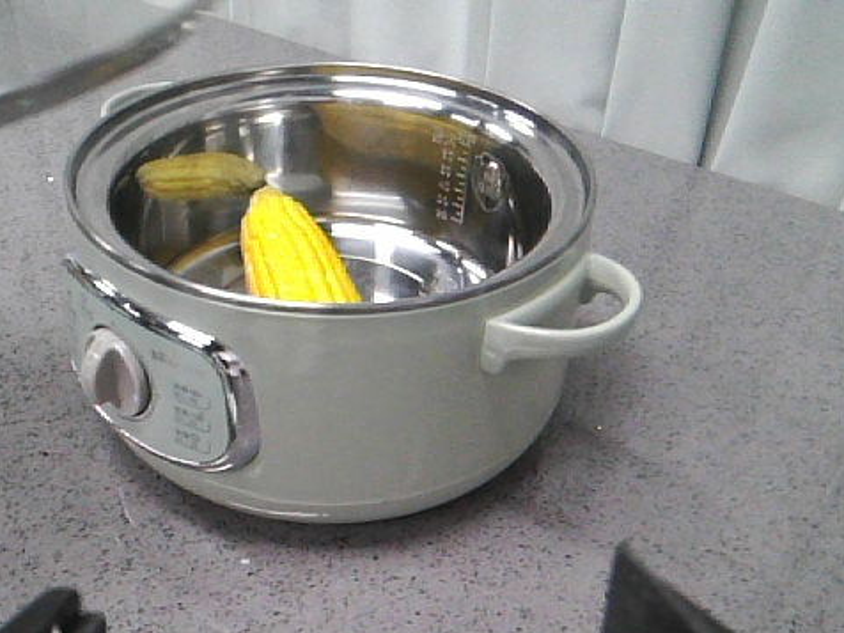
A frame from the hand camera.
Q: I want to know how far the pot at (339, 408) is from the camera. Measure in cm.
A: 34.0 cm
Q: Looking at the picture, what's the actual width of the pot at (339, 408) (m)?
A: 0.230 m
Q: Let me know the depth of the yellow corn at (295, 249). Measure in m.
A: 0.424 m
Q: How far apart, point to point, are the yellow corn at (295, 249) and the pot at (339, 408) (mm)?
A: 116 mm
